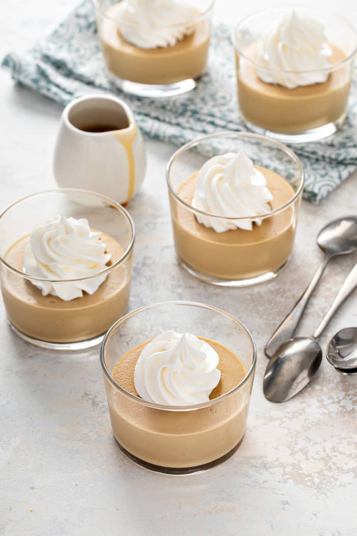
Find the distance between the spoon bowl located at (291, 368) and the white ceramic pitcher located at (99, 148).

Approx. 20.9 cm

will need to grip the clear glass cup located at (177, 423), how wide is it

Approx. 7.8 cm

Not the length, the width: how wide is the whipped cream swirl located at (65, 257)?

Approx. 5.2 cm

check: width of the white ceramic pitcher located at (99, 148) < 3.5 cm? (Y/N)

N

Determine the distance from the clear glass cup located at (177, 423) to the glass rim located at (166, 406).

Approx. 1.8 cm

